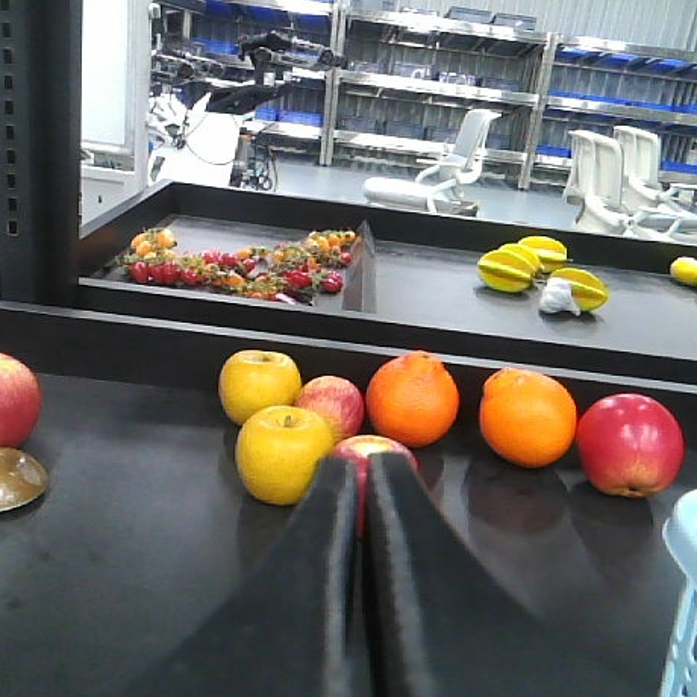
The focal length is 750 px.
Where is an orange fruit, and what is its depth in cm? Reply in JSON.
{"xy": [411, 394], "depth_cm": 71.1}
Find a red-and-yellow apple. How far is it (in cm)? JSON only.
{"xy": [334, 396], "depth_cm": 69.9}
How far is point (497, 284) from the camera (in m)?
1.300
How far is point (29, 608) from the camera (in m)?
0.474
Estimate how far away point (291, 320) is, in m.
0.886
